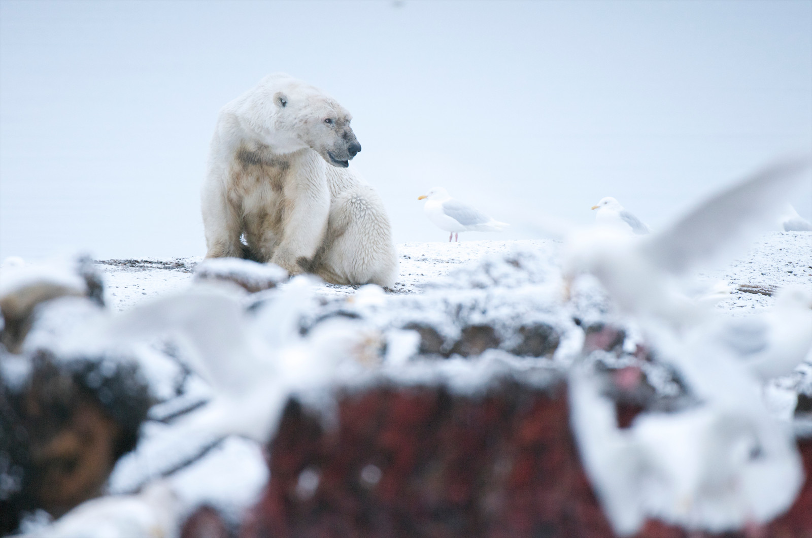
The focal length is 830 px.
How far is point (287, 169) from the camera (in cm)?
423.8
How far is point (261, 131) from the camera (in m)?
4.065
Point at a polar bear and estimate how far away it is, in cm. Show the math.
Location: (294, 187)
Endpoints: (232, 101), (362, 283)
Apparent size = sqrt((362 - 232)^2 + (283 - 101)^2) = 224 px
Real size ≈ 114.1 cm
Depth = focal length * real size / apparent size = 830 * 114.1 / 224 = 422.8 cm
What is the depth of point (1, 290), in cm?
223.7
